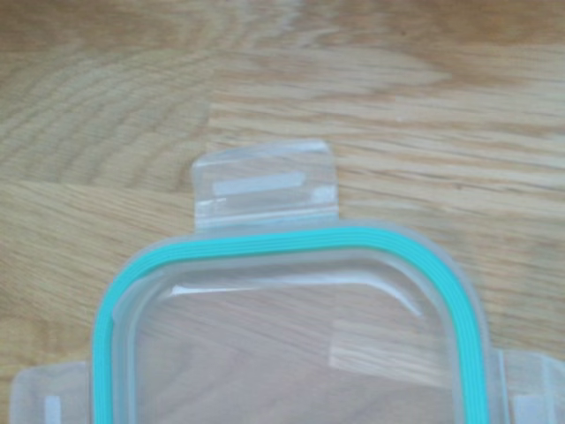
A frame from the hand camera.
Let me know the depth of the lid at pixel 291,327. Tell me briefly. Roughly 6.7 inches.
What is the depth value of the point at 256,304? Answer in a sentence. The camera is 6.9 inches from the point at 256,304.
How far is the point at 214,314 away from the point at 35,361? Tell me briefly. approx 2.9 inches
